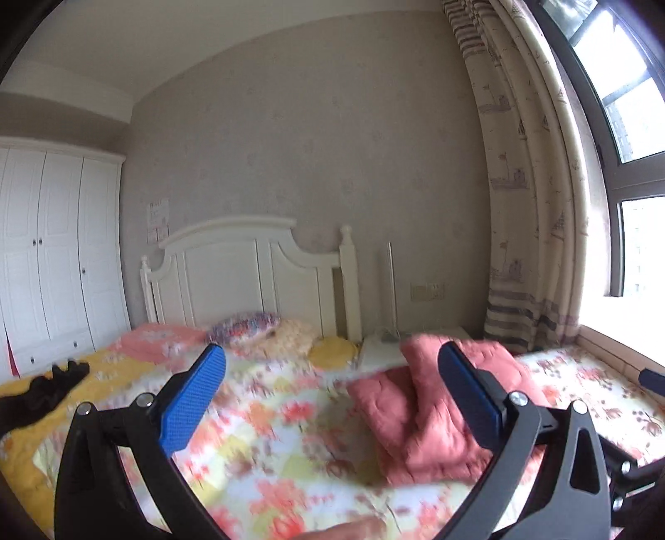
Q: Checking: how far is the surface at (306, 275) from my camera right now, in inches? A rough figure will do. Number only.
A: 51
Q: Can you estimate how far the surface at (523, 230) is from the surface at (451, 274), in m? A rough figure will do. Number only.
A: 0.45
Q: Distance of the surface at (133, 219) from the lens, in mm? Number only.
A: 1607
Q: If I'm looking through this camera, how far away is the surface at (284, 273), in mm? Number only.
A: 1319
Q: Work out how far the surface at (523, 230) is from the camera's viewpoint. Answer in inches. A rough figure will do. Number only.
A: 30
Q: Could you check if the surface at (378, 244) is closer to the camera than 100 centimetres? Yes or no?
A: no
